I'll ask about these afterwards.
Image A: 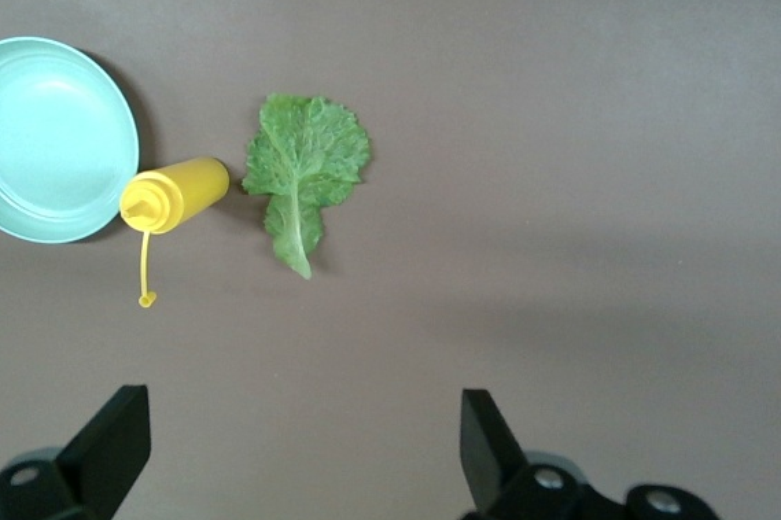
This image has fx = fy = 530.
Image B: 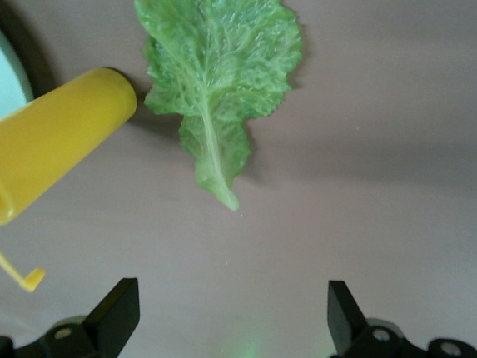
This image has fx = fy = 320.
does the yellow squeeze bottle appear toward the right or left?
left

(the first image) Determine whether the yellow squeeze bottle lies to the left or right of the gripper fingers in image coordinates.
left

